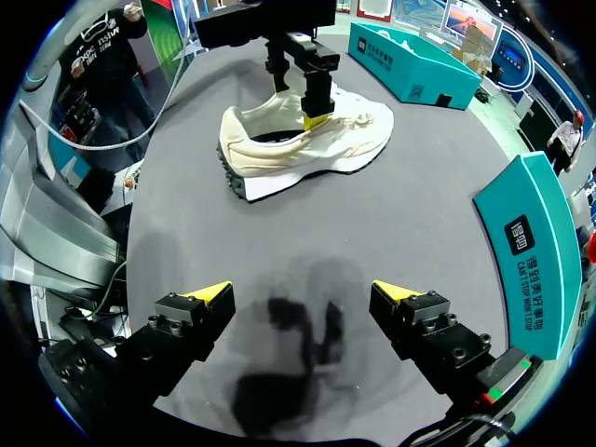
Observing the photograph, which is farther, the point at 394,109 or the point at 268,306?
the point at 394,109

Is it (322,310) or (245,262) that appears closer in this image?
(322,310)

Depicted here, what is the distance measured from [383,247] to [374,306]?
15.0cm

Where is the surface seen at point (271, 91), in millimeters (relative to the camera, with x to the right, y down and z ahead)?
(-72, -291, 402)

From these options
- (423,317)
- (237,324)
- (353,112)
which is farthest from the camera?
(353,112)

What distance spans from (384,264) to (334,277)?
68mm

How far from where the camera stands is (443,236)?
0.25m

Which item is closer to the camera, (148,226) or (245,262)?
(245,262)

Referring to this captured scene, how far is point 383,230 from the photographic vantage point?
0.25 m

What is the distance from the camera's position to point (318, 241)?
0.25 metres

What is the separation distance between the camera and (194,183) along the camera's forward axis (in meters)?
0.29

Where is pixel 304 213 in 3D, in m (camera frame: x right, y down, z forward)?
(0.004, 0.000, 0.265)

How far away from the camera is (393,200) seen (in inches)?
10.74

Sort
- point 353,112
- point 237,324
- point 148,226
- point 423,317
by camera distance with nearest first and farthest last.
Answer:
point 423,317 → point 237,324 → point 353,112 → point 148,226

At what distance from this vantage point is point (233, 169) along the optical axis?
22.9 cm

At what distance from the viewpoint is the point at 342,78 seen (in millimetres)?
434

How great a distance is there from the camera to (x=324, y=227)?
0.841 feet

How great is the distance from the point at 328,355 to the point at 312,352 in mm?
19

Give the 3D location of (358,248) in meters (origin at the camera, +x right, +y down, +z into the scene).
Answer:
(0.073, 0.044, 0.243)

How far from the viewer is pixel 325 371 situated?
17.7 centimetres

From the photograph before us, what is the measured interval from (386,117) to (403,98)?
19.7 cm

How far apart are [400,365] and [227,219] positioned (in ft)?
1.02

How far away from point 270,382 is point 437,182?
0.40 metres
